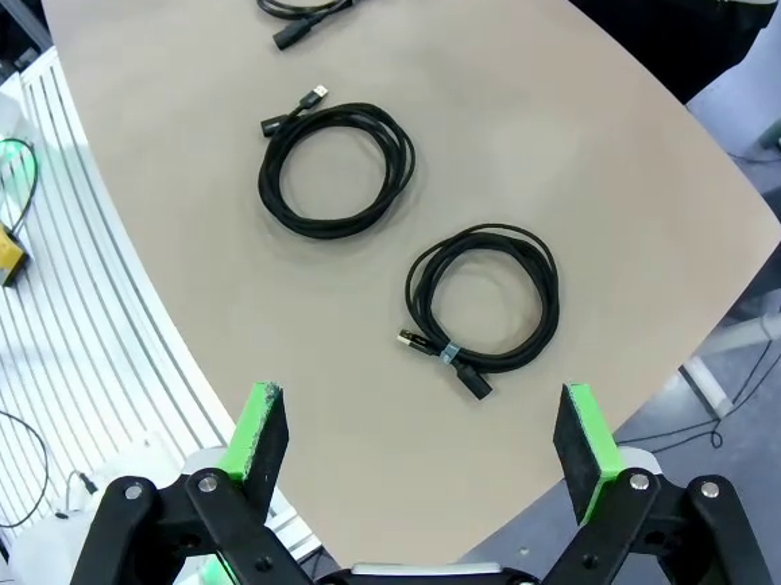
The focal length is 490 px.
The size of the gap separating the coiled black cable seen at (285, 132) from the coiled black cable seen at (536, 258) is 5.1 cm.
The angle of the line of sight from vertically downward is 13 deg.
